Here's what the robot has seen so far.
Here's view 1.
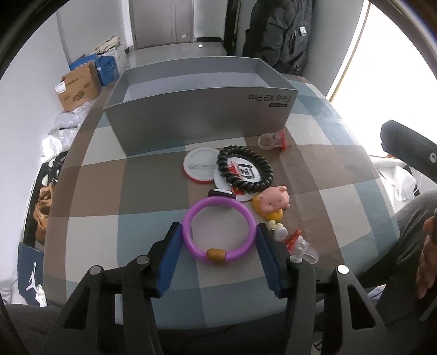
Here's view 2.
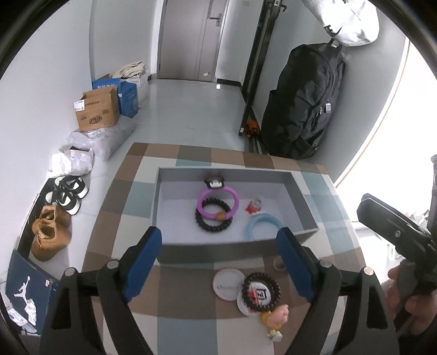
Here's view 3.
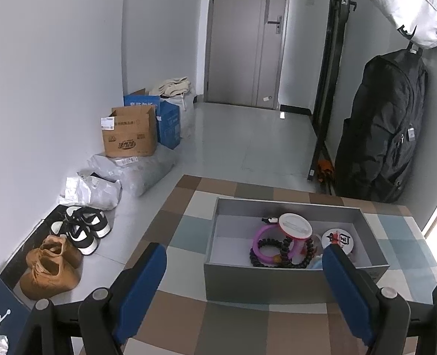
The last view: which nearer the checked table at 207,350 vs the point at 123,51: checked table at 207,350
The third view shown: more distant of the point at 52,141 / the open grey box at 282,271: point at 52,141
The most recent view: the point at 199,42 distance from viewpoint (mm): 2162
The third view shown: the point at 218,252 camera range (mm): 261
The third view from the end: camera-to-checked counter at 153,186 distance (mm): 141
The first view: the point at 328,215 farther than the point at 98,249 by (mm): 29
